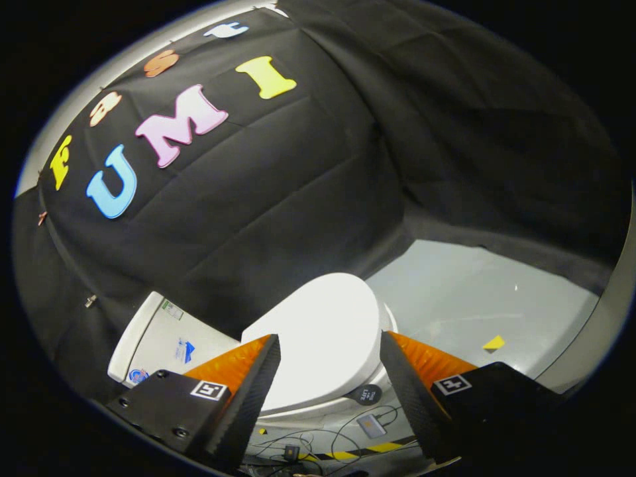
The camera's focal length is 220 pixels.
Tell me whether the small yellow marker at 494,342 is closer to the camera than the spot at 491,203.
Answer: Yes
